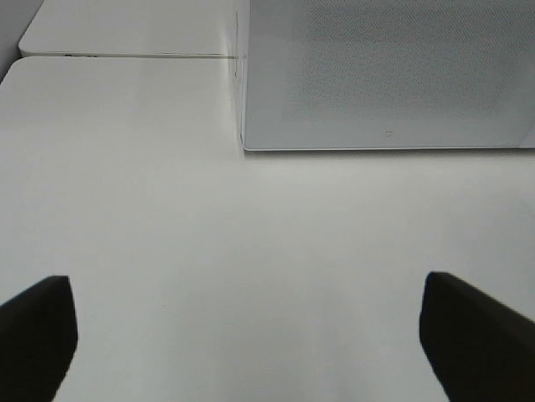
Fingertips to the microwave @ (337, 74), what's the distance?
Approximately 37.3 centimeters.
